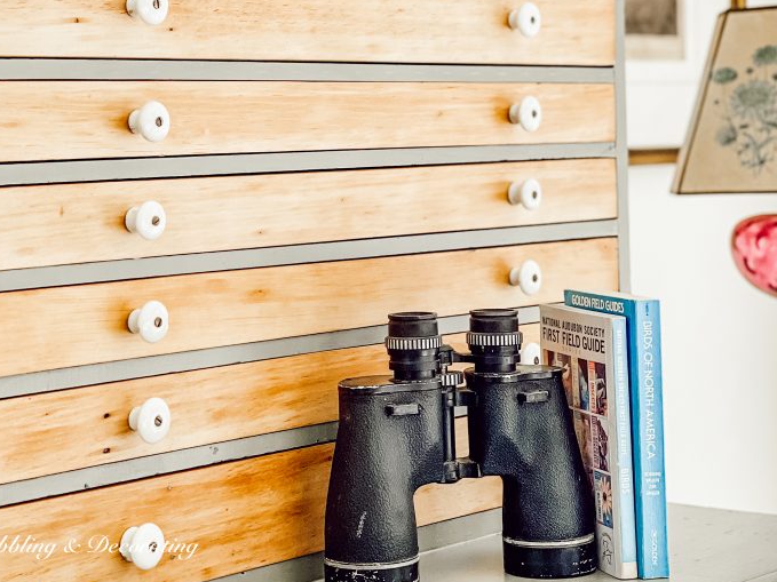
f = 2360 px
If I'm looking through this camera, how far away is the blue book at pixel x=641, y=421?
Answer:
Its depth is about 1.74 m.
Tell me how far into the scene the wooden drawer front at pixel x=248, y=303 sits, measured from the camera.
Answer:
The depth is 1.68 m.
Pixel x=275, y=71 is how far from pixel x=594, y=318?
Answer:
Straight line: 0.31 m.
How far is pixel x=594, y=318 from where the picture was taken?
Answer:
The depth is 1.76 m.
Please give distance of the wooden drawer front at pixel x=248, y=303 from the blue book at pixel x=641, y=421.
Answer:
0.31 m
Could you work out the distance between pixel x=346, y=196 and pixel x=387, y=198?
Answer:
Best guess: 0.04 m.
